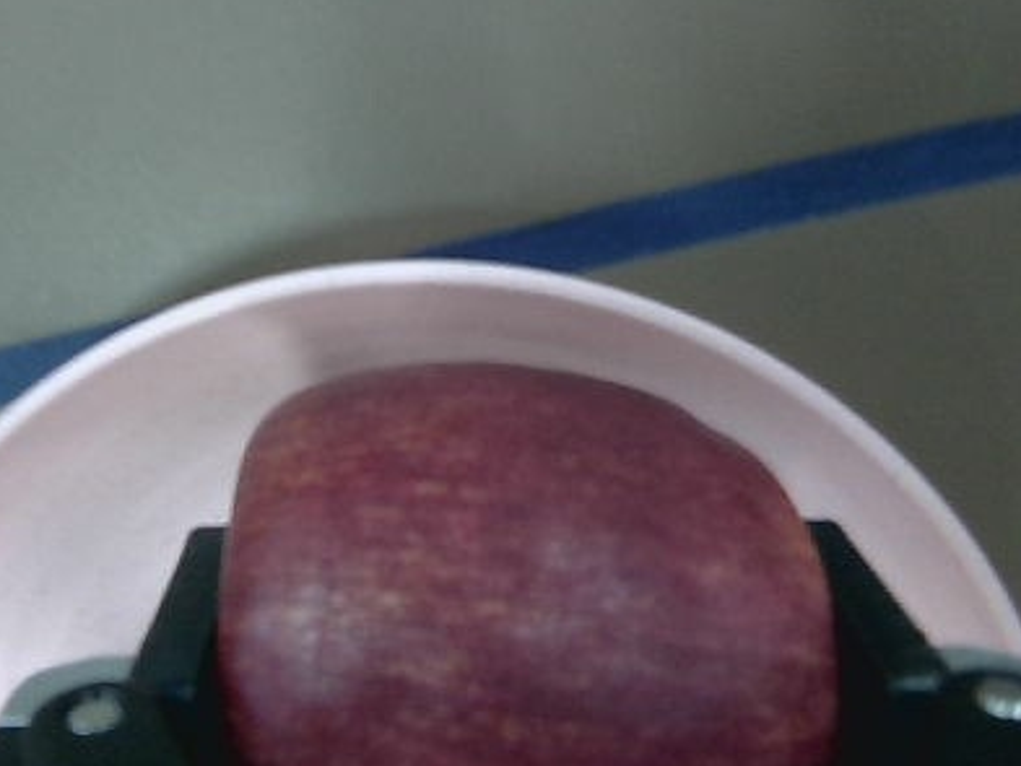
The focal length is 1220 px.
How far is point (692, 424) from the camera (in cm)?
13.9
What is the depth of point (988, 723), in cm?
10.4
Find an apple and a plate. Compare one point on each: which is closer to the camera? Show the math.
Apple: pixel (528, 684), depth ~ 11.6 cm
Plate: pixel (32, 562), depth ~ 18.6 cm
Compare the depths: 11.6 < 18.6
Closer to the camera: apple
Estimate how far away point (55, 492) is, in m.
0.182
